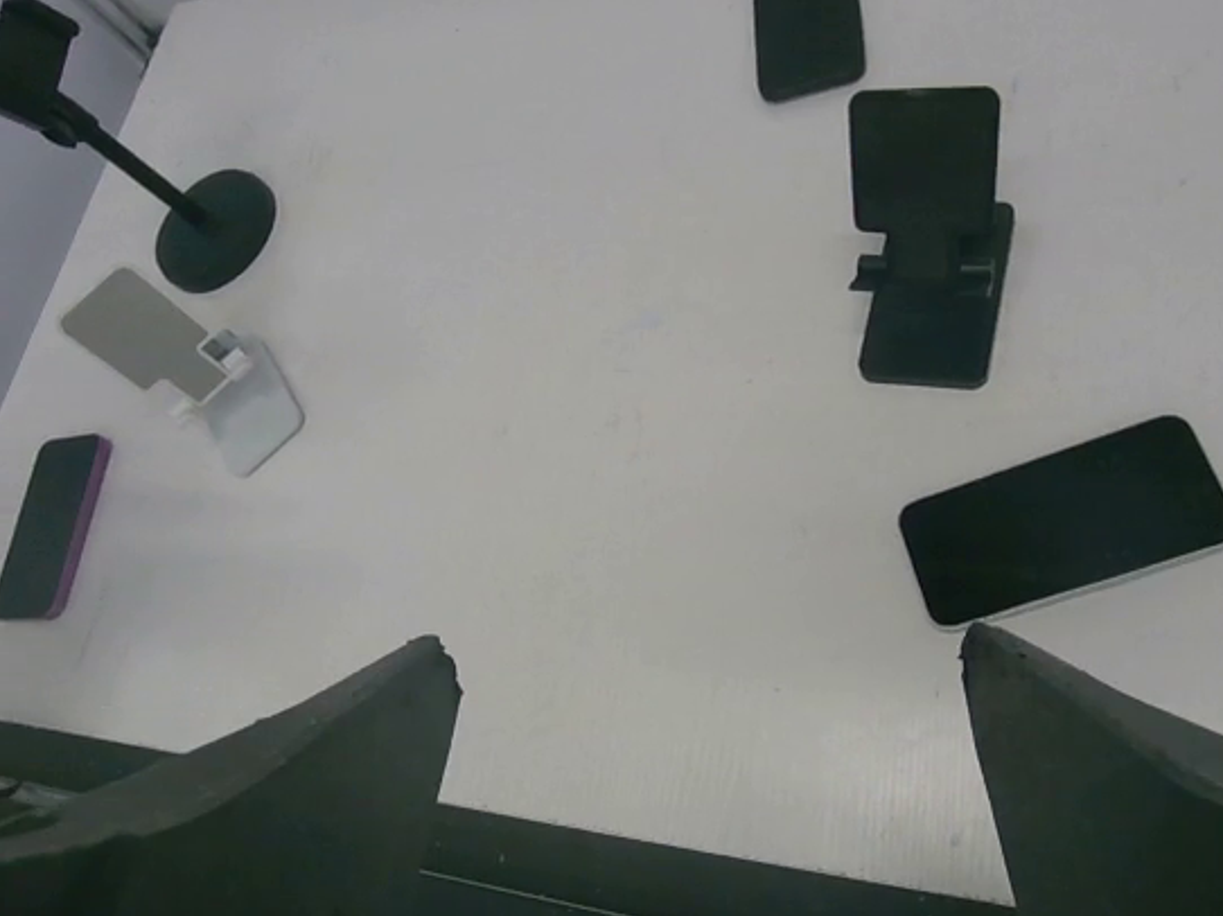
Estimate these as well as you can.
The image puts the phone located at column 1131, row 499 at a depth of 41.7 cm.
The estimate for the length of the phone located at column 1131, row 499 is 14.4 cm.
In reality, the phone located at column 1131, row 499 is 6.7 cm wide.
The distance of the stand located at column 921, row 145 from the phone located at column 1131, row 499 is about 19.3 cm.
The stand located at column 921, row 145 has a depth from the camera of 40.3 cm.
